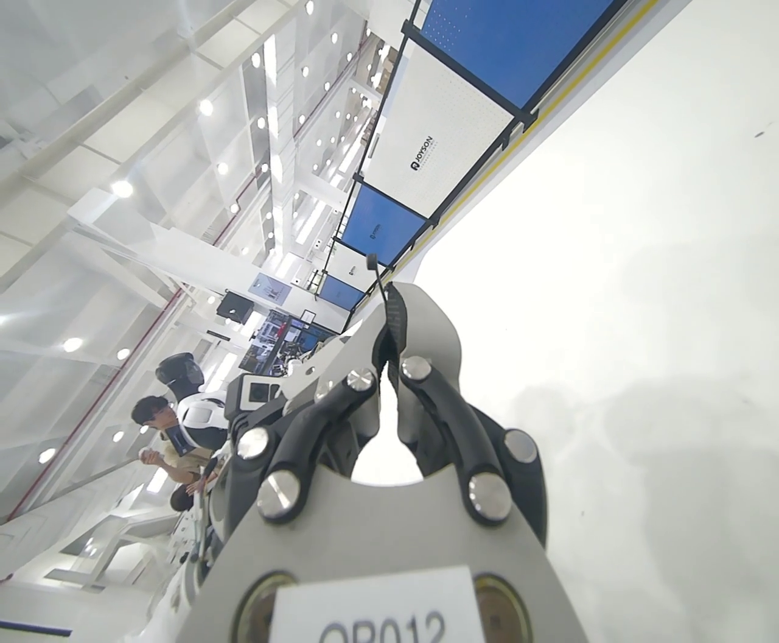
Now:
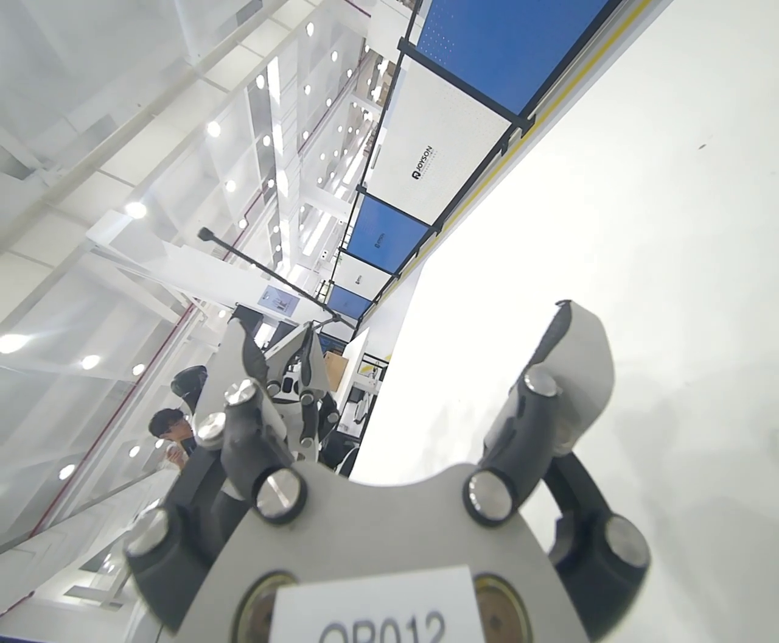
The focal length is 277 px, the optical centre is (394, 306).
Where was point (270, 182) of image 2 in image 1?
[264, 167]
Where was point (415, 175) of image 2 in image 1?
[414, 166]
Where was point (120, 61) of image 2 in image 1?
[107, 30]
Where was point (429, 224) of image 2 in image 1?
[426, 217]
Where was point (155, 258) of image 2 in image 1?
[142, 240]
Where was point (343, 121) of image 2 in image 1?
[341, 107]
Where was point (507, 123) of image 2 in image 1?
[510, 116]
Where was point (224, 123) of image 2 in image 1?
[217, 102]
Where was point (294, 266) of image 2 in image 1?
[286, 254]
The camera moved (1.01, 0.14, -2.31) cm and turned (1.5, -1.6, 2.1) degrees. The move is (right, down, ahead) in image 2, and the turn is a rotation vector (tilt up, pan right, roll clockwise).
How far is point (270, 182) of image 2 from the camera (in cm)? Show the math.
Match in image 1: (264, 167)
Lens distortion: small
Corrected for the turn = (264, 167) rotated by (-1.5, 1.6, -2.1) degrees = (270, 182)
Parallax in x = 270 - 270 = 0 px, too small to triangulate
Depth ≈ 593.9 cm
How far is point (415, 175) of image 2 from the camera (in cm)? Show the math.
Match in image 1: (414, 166)
Lens distortion: small
Corrected for the turn = (414, 166) rotated by (-1.5, 1.6, -2.1) degrees = (417, 174)
Parallax in x = 417 - 415 = 2 px, too small to triangulate
Depth ≈ 275.7 cm
